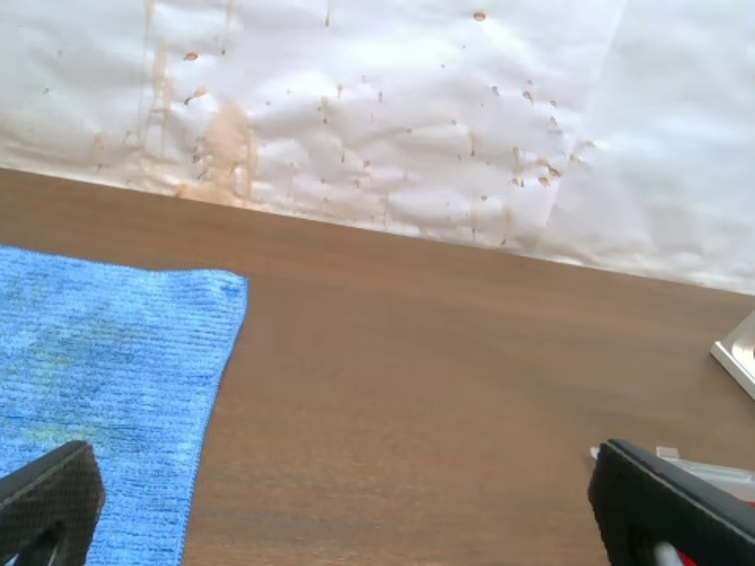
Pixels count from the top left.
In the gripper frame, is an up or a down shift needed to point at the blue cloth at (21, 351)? down
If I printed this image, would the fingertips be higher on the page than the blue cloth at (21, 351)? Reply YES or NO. NO
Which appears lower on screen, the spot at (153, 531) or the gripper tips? the spot at (153, 531)
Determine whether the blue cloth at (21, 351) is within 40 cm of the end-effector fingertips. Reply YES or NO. YES
